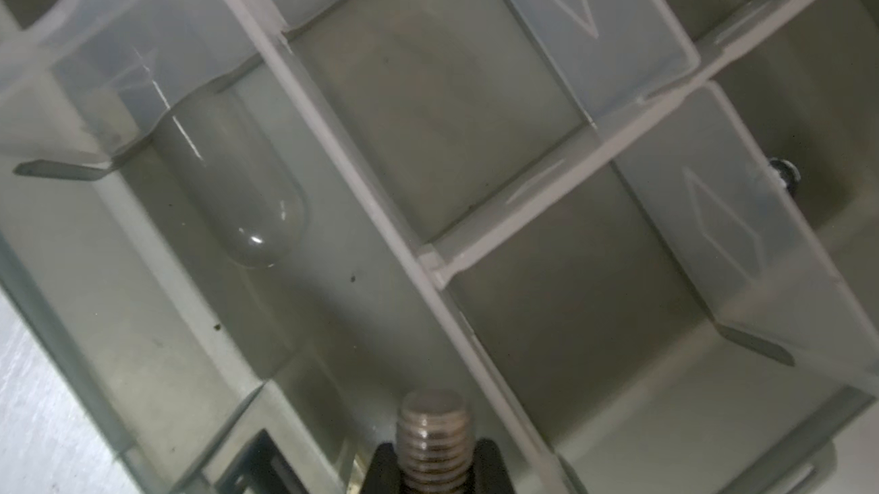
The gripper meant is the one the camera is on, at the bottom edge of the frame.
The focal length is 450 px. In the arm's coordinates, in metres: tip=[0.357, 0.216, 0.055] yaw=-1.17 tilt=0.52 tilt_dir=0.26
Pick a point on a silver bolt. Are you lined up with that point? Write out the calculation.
Silver bolt: at (432, 429)
Going straight down, the gripper lands at: (433, 466)
Offset right in the image ≈ -0.001 m
Offset up in the image ≈ 0.013 m
Image right, in the arm's axes = (cos(yaw), sin(yaw)) = (cos(-1.17), sin(-1.17)) = (0.390, -0.921)
Image up, in the arm's axes = (-sin(yaw), cos(yaw)) = (0.921, 0.390)
Move = offset right × image right + offset up × image up = -0.001 × (0.390, -0.921) + 0.013 × (0.921, 0.390) = (0.012, 0.006) m
Target = tip + move = (0.357, 0.216) + (0.012, 0.006) = (0.369, 0.222) m
Length of the move = √(0.012² + 0.006²) = 0.013 m
Lined up (within 0.02 m)? 0.013 < 0.02, so yes
